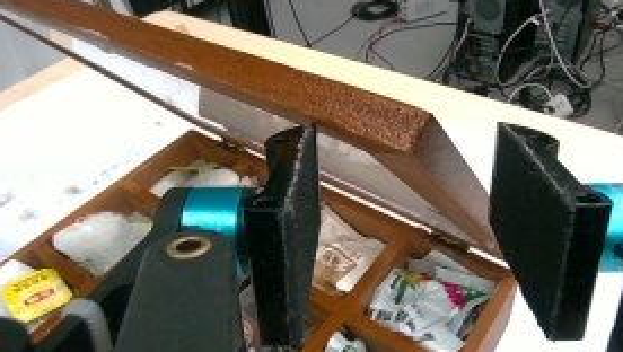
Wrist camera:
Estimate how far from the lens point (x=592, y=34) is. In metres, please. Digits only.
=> 1.63
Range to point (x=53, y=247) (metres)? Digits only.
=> 0.32
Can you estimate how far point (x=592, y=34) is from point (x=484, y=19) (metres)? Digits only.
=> 0.47
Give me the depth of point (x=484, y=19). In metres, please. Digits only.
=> 1.49
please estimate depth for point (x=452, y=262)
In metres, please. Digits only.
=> 0.26
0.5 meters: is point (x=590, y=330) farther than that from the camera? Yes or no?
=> no
